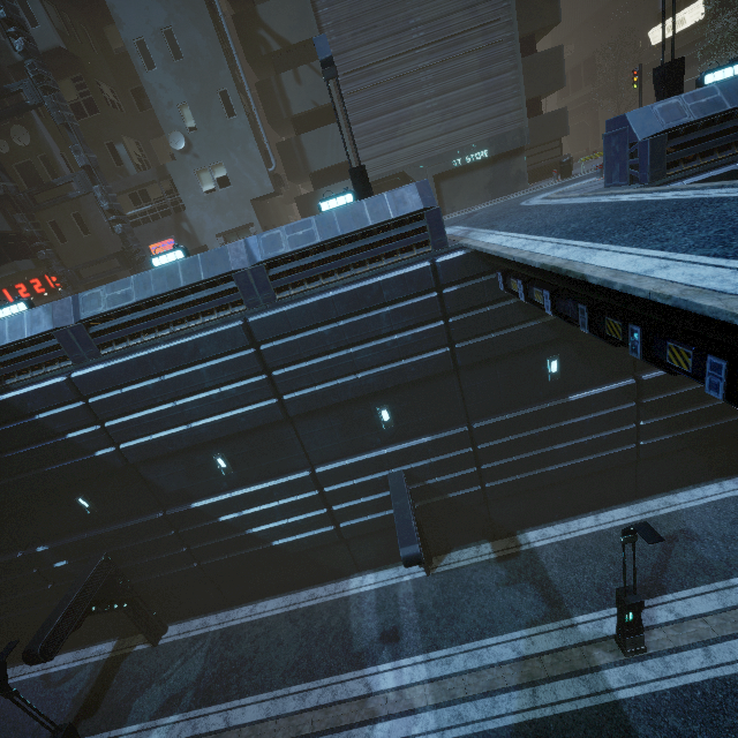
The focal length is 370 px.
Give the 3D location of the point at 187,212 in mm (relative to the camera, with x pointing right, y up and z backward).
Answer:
(-10521, 9051, -21375)

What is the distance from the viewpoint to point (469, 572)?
48.0 ft

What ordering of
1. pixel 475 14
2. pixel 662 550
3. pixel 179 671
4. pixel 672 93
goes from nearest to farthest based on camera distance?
pixel 672 93, pixel 662 550, pixel 179 671, pixel 475 14

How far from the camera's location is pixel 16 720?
1470cm

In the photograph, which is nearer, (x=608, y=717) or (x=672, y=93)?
(x=608, y=717)

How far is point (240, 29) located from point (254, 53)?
117 cm

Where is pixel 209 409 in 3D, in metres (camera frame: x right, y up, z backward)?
(-5.35, -1.37, -12.37)

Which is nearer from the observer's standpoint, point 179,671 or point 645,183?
point 645,183

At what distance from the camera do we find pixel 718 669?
10.1 meters

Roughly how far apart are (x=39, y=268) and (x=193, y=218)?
8.96 metres

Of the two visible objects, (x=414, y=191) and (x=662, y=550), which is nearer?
(x=414, y=191)

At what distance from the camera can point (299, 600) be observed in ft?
51.7

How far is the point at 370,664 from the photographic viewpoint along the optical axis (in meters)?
12.7

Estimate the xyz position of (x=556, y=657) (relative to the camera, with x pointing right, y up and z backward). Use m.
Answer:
(5.78, -8.91, -11.38)

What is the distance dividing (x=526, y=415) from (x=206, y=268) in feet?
38.5

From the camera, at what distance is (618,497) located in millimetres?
15180

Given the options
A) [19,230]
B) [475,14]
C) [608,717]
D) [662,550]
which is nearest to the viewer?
[608,717]

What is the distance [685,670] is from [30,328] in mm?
21854

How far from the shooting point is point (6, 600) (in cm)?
1524

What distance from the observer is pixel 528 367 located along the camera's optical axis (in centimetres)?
1263

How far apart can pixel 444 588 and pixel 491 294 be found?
11.3 metres

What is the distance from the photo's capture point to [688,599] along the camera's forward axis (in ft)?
38.5

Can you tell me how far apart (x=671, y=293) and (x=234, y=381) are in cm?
1138
